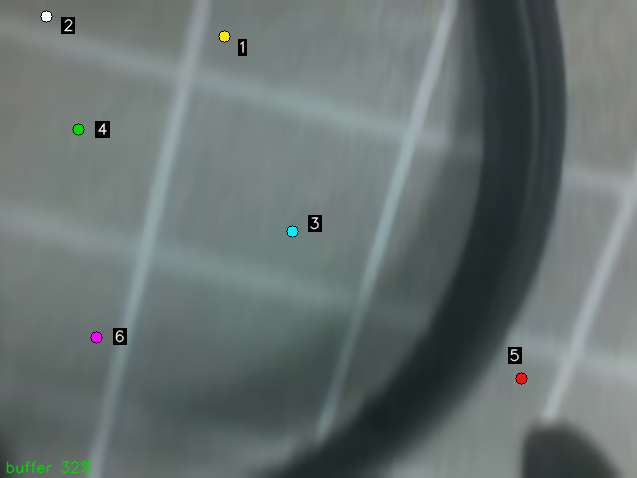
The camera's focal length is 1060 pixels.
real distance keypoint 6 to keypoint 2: 7.1 cm
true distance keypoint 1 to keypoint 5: 10.2 cm
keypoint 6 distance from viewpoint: 23.8 cm
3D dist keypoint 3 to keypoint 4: 5.2 cm
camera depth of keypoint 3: 23.8 cm
